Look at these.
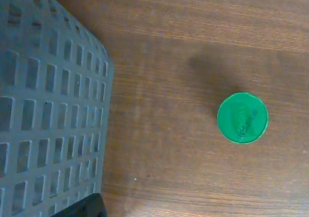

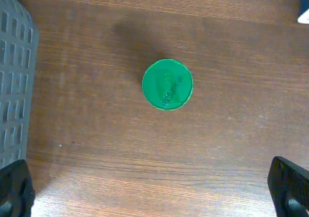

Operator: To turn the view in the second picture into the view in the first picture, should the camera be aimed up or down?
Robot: up
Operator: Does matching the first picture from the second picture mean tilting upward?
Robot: yes
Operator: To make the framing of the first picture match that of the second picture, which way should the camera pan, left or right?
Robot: right
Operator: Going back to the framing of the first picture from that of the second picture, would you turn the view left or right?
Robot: left
